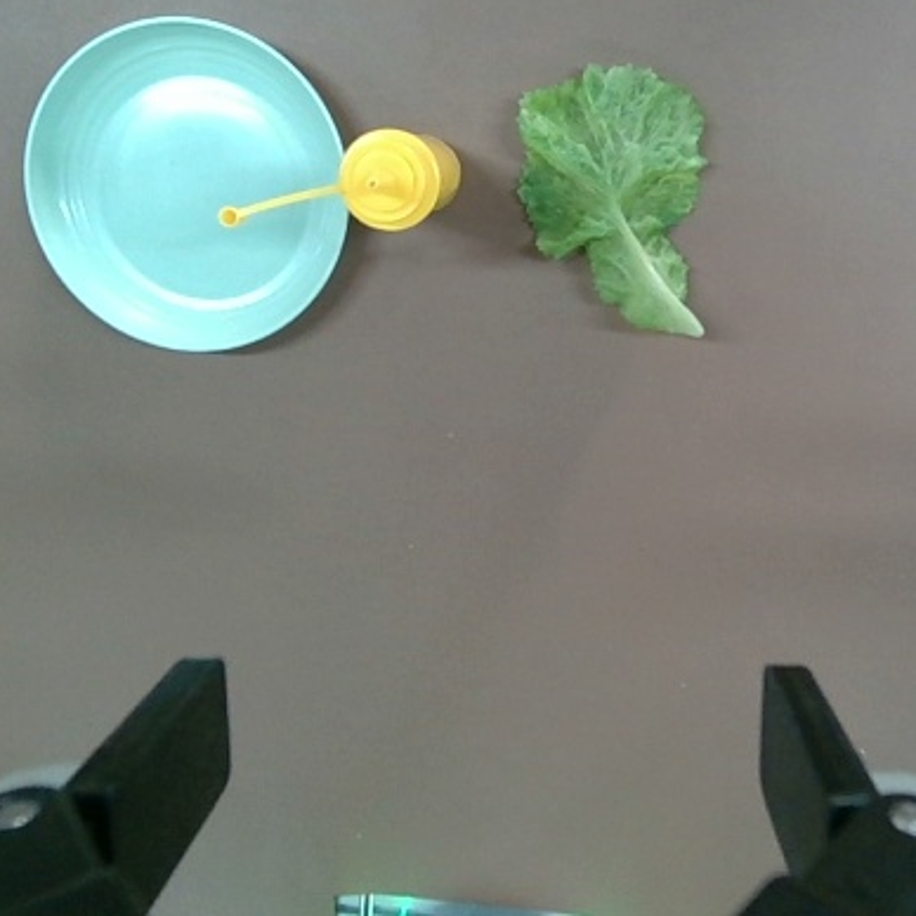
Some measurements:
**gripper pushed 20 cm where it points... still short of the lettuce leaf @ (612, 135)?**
Yep

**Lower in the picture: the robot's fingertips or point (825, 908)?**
Point (825, 908)

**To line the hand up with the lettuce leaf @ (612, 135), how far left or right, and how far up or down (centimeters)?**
4.4 cm right, 14.4 cm up

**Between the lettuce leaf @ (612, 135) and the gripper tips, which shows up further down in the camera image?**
The gripper tips

